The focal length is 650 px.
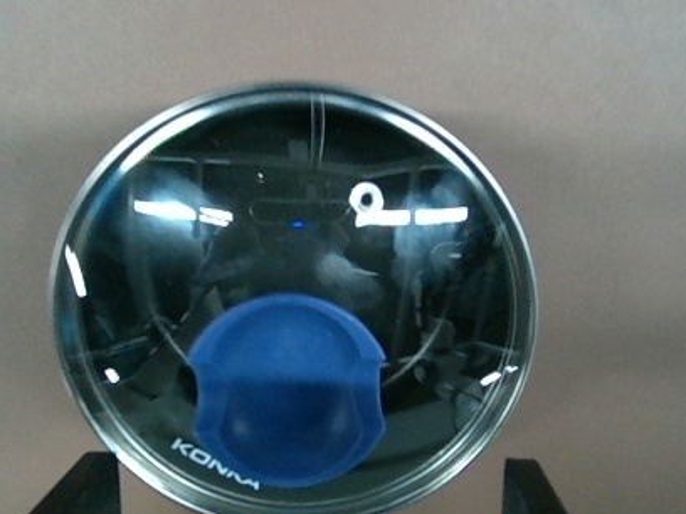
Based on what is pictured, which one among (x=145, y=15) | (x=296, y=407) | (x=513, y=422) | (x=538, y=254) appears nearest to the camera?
(x=296, y=407)

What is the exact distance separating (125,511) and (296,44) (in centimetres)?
26.0

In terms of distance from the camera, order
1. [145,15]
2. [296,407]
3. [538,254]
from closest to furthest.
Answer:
[296,407]
[145,15]
[538,254]

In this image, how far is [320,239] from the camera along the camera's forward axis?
234mm

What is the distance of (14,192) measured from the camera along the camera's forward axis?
0.997 feet

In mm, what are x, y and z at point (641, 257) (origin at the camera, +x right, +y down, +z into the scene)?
(149, 0, 322)

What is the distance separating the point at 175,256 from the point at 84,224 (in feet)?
0.11

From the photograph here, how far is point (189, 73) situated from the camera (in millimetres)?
293

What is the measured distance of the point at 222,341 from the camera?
0.19 metres

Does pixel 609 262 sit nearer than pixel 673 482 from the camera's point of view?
Yes

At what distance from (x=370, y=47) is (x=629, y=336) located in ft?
0.64

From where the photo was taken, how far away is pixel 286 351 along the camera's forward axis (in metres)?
0.19

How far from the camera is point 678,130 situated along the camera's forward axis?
306 millimetres

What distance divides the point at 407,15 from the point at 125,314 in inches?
6.93

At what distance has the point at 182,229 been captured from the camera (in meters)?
0.23

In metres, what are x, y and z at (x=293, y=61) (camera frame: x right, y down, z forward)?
(-0.022, -0.088, 0.293)

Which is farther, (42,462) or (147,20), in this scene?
(42,462)

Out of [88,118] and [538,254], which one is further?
[538,254]

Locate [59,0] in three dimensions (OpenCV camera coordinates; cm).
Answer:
(-12.4, -11.2, 28.4)

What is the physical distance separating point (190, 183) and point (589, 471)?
10.49 inches

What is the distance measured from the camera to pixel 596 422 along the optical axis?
344 millimetres

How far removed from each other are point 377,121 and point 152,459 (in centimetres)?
15.4

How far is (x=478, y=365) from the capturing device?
0.820ft
